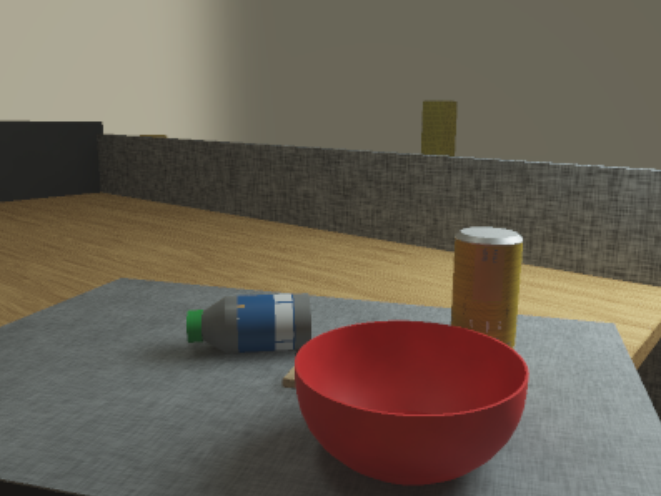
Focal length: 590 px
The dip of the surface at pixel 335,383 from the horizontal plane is 61 degrees.
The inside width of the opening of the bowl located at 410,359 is 15 cm.
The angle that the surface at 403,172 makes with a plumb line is 0 degrees.
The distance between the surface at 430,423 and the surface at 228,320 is 27 cm.
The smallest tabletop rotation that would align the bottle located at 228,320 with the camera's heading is 82 degrees.
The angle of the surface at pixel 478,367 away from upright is 14 degrees.
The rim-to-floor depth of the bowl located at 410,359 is 6 cm.
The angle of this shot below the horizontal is 13 degrees.
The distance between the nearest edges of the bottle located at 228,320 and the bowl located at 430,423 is 10 cm.
